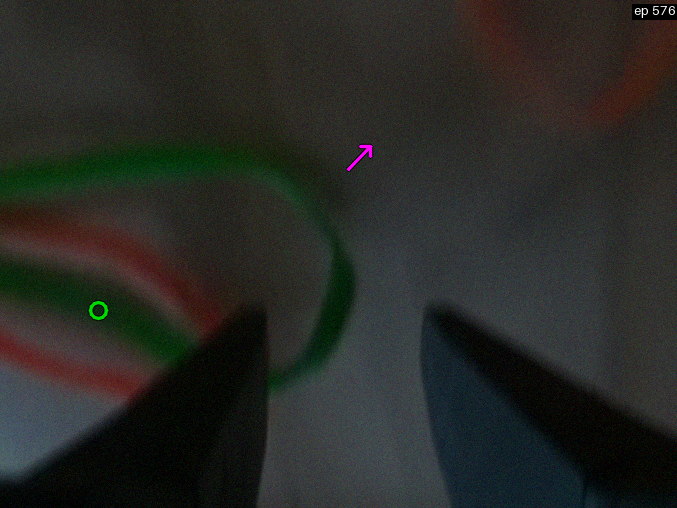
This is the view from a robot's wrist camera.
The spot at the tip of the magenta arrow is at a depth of 3.9 inches.
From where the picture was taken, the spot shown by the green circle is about 4.8 inches away.
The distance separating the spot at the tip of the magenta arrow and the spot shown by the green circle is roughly 2.3 inches.
